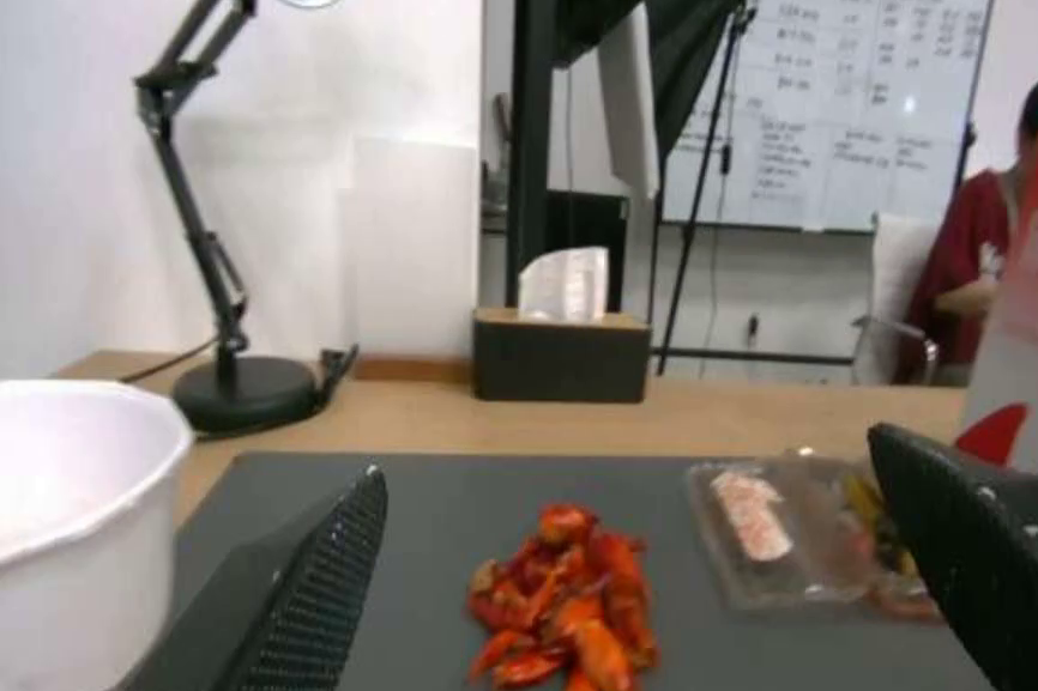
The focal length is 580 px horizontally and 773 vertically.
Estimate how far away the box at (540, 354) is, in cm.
74.6
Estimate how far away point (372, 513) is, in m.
0.11
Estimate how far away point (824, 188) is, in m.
2.68
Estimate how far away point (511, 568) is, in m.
0.42
